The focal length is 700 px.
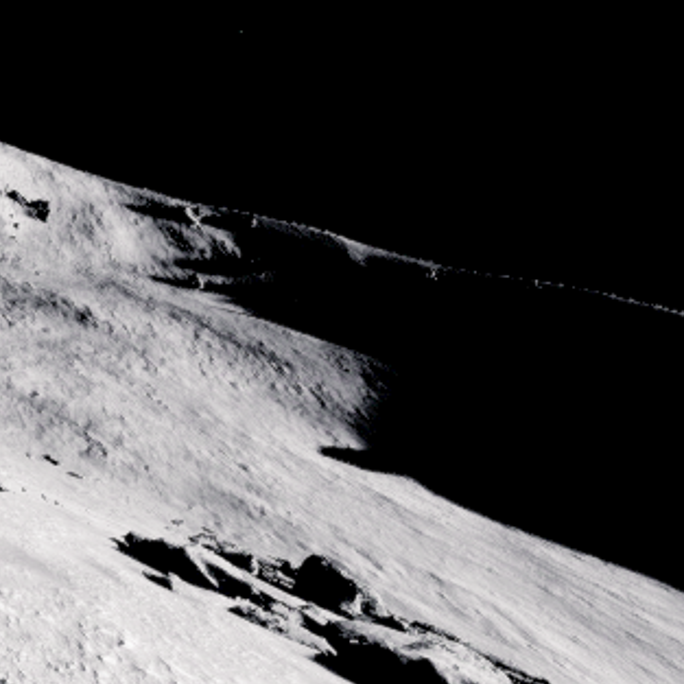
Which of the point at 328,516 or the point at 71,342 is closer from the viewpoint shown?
the point at 328,516

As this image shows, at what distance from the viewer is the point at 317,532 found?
108ft

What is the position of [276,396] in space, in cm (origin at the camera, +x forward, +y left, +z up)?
(6787, 669, -509)

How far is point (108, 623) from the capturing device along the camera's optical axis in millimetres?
4136

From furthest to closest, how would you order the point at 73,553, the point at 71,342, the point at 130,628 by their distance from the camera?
the point at 71,342, the point at 73,553, the point at 130,628

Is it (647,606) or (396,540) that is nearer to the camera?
(396,540)

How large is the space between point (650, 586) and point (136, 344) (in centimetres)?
4149

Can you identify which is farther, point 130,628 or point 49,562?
point 49,562

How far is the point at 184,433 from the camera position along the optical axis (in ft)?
135

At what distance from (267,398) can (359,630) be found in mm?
58622

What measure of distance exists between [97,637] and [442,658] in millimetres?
4149

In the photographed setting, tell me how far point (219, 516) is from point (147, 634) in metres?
25.5

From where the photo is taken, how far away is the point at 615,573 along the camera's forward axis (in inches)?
2017

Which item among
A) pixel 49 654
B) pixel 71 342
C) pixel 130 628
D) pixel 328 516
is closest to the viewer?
pixel 49 654

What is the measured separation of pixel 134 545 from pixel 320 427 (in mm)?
57635

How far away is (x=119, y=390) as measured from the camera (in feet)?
149

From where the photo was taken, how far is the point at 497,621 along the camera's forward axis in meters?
30.6

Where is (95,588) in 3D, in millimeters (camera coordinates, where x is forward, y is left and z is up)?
(4941, 1775, -1750)

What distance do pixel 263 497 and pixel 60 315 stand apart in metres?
34.9

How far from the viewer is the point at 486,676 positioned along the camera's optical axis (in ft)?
24.6

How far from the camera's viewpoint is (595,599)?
41.9 meters

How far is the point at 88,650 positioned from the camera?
3.67m

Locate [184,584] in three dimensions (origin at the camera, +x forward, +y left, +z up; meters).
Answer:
(6.95, 1.58, -2.35)
